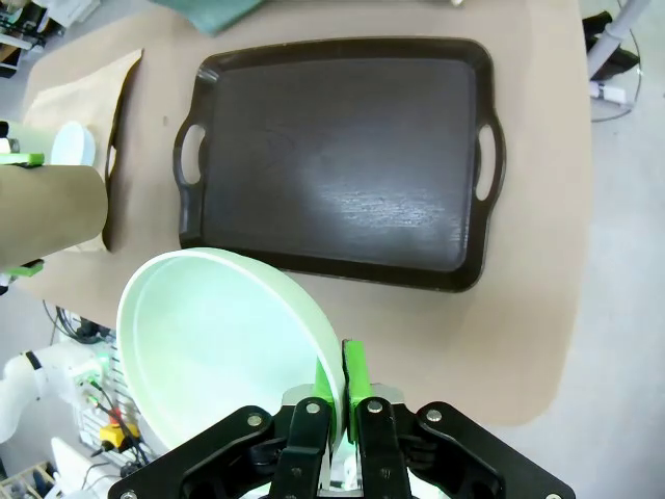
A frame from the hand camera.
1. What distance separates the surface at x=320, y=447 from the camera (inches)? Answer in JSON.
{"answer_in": 3.5}
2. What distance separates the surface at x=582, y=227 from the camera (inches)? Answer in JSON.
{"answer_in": 14.3}
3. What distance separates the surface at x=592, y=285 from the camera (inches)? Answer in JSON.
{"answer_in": 43.5}
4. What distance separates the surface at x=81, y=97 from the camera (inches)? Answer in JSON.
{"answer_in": 22.6}
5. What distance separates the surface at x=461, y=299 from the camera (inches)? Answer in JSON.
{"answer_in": 16.2}
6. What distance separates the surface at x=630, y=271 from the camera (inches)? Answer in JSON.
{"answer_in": 41.4}
